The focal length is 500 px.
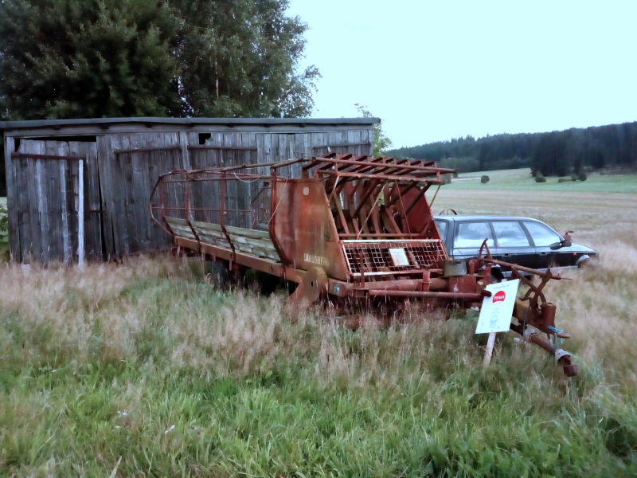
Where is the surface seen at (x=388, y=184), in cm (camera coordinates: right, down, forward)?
(100, -77, 704)

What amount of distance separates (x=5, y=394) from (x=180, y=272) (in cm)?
537

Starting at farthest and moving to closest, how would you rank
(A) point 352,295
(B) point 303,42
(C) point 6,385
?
(B) point 303,42 > (A) point 352,295 > (C) point 6,385

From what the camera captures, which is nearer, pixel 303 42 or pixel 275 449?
pixel 275 449

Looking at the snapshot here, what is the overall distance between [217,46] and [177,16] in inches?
74.9

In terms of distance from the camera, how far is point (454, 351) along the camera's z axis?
470cm

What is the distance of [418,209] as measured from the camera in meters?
6.58

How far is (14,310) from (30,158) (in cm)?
495

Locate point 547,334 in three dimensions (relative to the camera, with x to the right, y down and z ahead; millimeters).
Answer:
(2251, 943, 4883)

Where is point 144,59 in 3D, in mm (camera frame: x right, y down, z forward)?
(-5874, -6062, 16766)

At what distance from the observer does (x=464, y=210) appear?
1922 cm

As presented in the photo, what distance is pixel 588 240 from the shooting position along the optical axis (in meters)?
12.6

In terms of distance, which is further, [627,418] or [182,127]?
[182,127]

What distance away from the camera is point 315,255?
559 centimetres

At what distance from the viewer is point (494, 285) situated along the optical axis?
15.7ft

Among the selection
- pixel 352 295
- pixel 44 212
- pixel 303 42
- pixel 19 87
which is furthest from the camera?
pixel 303 42

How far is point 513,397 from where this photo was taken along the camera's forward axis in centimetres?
385

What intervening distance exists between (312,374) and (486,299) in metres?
1.87

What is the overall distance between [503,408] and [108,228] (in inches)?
348

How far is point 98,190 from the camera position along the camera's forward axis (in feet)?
33.3

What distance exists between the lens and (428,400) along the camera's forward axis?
12.4 feet

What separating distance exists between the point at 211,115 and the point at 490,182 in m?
10.5
